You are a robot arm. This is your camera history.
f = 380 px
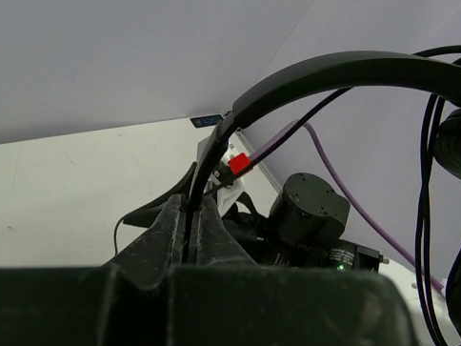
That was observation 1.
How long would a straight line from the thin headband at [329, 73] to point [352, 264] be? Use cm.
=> 34
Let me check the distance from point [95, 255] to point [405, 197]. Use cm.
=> 63
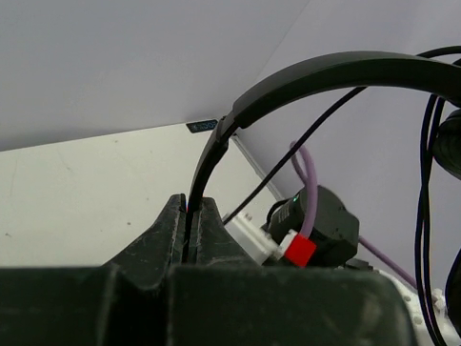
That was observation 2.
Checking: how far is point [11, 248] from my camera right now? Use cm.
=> 58
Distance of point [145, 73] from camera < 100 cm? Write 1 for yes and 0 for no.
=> 1
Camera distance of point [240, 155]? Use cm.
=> 99
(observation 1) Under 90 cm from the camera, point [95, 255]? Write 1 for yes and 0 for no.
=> 1
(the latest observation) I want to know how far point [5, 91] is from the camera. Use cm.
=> 57
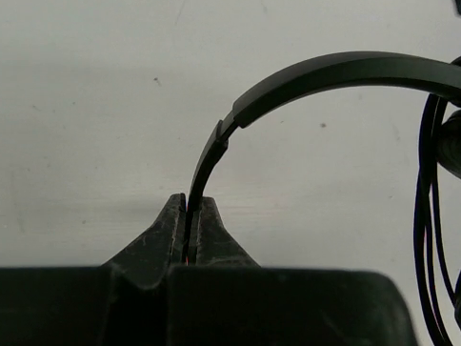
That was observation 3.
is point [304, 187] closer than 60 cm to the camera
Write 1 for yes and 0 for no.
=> 1
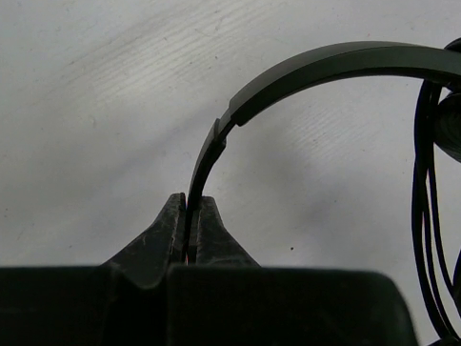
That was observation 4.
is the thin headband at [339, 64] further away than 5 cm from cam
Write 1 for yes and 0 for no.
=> 1
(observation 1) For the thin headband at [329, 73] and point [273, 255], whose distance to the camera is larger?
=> point [273, 255]
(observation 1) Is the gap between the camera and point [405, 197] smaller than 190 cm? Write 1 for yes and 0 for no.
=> 1
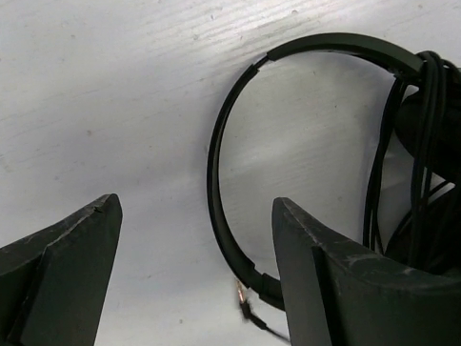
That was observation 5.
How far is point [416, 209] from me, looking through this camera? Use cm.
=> 20
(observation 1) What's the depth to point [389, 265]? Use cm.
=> 43
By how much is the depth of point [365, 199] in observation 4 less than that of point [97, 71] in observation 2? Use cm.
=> 34
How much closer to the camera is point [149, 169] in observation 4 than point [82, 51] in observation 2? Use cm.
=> 33
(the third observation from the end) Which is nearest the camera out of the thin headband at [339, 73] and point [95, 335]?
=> point [95, 335]
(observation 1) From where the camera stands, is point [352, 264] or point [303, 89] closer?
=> point [303, 89]
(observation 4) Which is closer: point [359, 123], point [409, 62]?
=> point [409, 62]
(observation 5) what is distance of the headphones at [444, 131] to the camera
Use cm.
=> 19
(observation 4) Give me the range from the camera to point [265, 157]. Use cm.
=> 29
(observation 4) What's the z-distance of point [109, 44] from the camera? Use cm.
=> 25
